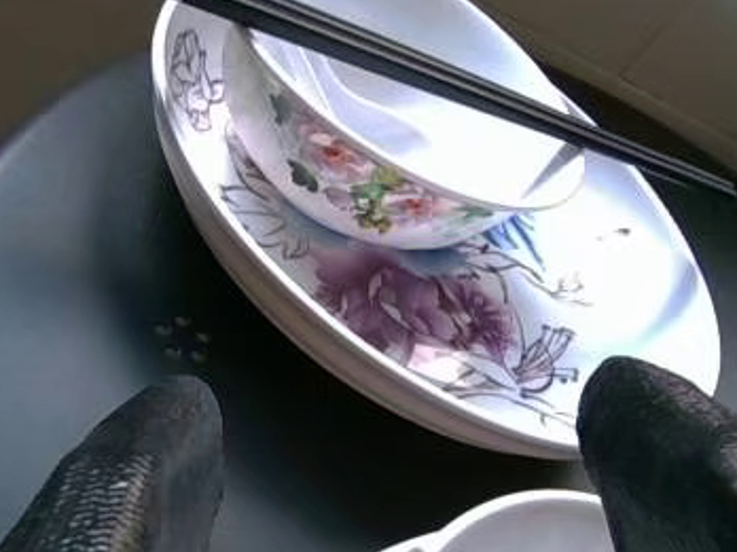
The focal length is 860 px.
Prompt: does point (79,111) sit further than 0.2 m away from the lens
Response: yes

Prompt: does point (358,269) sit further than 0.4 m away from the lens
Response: no

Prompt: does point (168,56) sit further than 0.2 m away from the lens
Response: yes

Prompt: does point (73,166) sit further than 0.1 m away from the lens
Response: yes

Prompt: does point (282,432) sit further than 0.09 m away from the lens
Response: yes

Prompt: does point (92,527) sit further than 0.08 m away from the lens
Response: no

